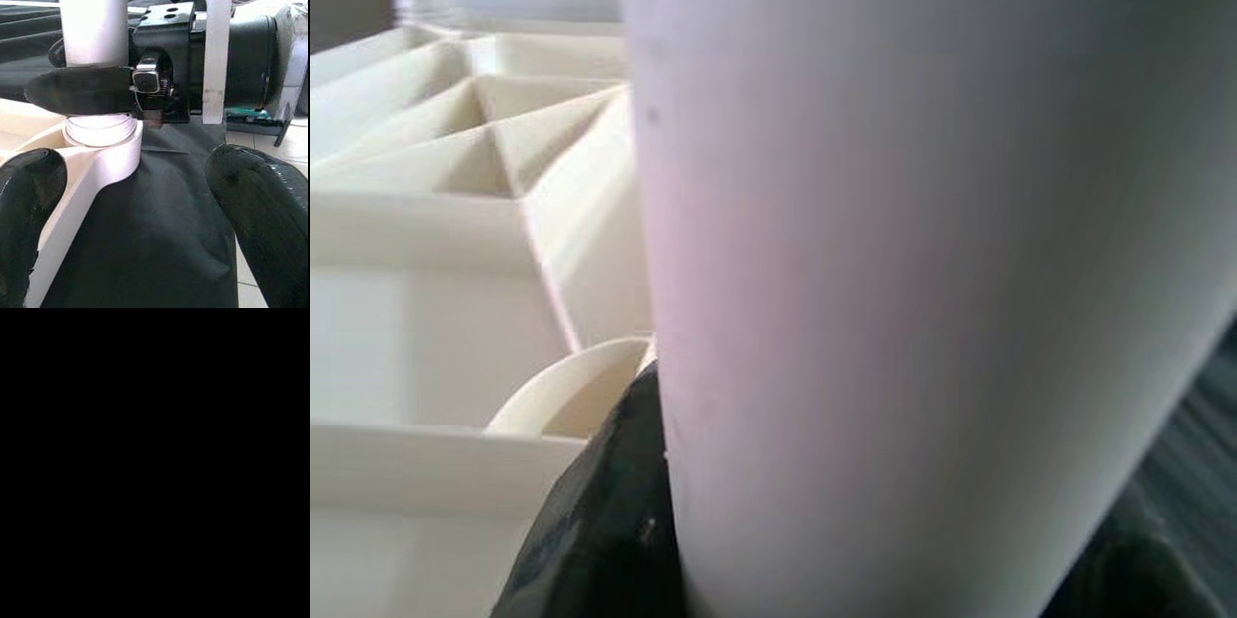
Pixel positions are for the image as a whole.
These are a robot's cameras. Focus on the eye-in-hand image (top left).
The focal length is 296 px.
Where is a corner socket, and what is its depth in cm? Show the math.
Location: (100, 143)
Edges: (63, 133), (134, 129)
Span in the image = √((134 - 63)² + (133 - 129)²) = 71 px
Real span ≈ 5.3 cm
Distance from the camera = focal length × real span / span in the image = 296 × 5.3 / 71 = 22.1 cm
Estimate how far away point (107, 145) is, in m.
0.207
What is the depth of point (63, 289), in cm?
17.6
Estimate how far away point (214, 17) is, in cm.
12.0
